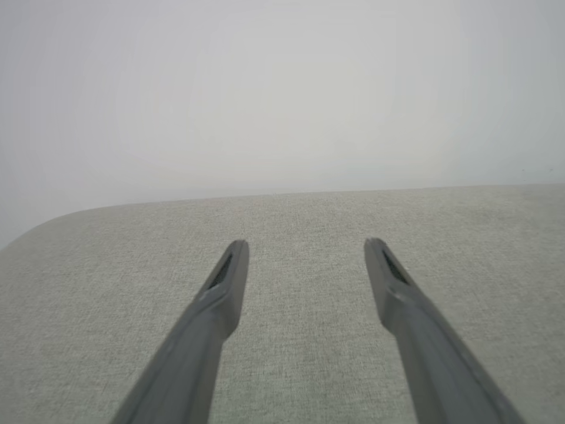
Operator: what depth is point (82, 135) at
Use inches. A rough figure will do.
Robot: 20
Operator: What's nearer the camera in this picture, point (59, 96) or point (253, 337)?
Robot: point (253, 337)
Operator: What's the depth of point (421, 158) in this frame, in inches? A rough figure will do.
Robot: 21
Operator: How far back from the lens is point (112, 27), in inches? A rough figure will do.
Robot: 16
Operator: Give an estimate of the distance between point (421, 158) and point (82, 135). Use inches. A rough figure will do.
Robot: 24
Operator: What's the camera depth reading for point (32, 133), in inches? A rough figure will do.
Robot: 20
